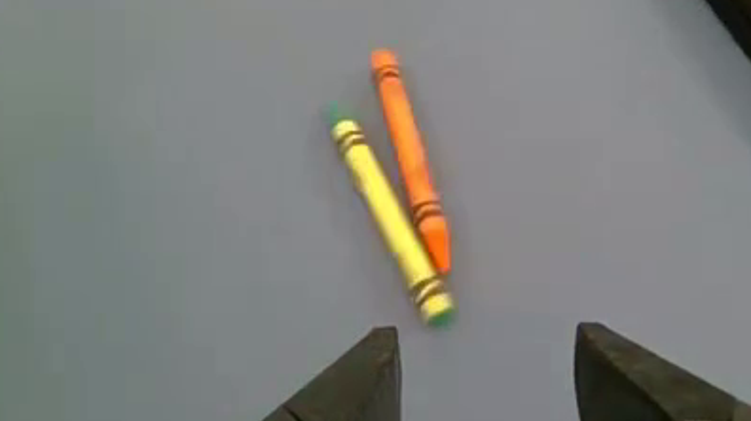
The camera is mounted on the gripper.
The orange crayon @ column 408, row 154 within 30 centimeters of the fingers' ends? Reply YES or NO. YES
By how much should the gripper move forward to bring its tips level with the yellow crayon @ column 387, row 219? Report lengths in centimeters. around 9.3 centimeters
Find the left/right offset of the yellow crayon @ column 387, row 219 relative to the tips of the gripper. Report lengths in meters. left by 0.023 meters
